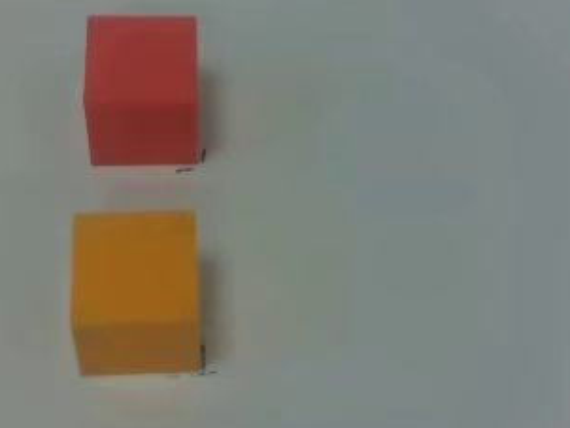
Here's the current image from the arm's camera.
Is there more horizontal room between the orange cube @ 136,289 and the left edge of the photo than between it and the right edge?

no

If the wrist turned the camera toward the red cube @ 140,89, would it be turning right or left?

left

